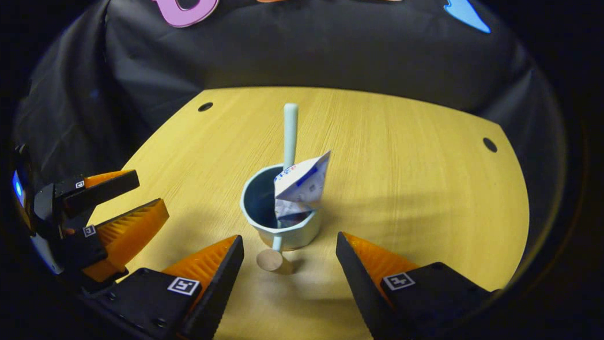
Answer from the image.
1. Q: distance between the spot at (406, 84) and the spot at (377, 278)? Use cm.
Roughly 53.0 centimeters in a straight line.
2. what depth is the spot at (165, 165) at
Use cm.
41.5 centimeters from the camera.
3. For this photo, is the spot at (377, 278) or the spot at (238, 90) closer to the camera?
the spot at (377, 278)
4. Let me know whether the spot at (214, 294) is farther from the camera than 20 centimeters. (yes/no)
no
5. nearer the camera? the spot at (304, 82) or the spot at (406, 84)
The spot at (406, 84).
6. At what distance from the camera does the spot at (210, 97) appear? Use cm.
Around 56.9 centimeters.
